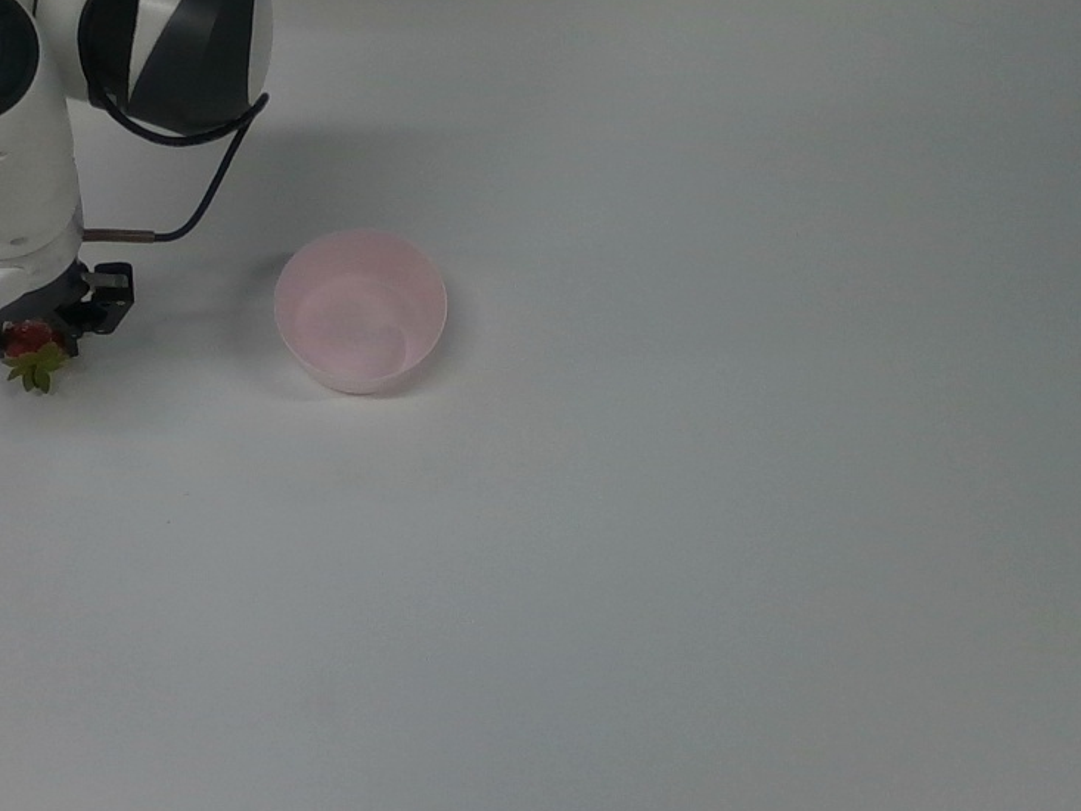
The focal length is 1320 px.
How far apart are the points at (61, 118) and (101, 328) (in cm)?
26.8
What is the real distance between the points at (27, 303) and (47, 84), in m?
0.195
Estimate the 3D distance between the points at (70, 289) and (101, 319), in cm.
7.1
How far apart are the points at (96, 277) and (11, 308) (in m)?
0.075
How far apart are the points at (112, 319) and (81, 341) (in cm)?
5.5
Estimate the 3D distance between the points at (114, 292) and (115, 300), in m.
0.005
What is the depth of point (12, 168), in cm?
61.2
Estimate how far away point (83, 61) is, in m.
0.657
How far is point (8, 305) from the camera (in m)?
0.764
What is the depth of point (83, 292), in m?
0.821
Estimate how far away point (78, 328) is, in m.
0.869
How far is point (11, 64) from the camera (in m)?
0.585
